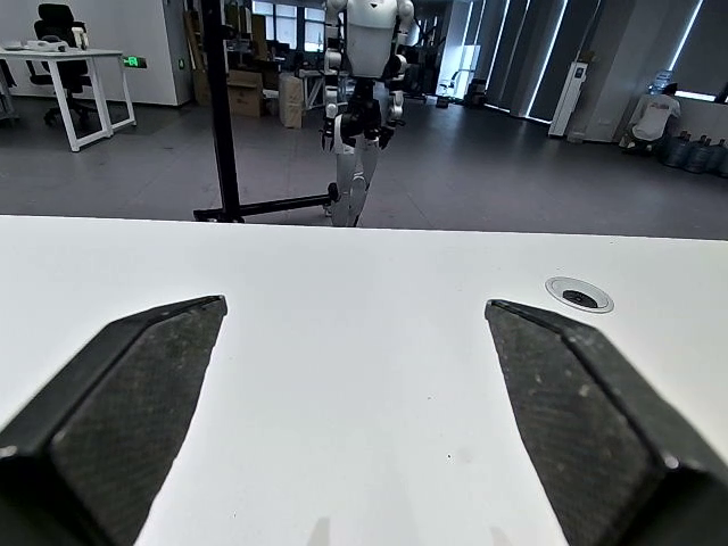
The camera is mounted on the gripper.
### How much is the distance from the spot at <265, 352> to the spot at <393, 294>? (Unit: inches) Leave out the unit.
4.9

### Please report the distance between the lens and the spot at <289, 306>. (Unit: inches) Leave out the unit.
10.8

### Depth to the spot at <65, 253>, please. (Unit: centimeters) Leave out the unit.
30.3

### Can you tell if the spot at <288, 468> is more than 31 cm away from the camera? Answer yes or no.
no

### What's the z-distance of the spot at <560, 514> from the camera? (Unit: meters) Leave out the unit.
0.066

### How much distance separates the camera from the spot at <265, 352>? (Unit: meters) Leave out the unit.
0.232

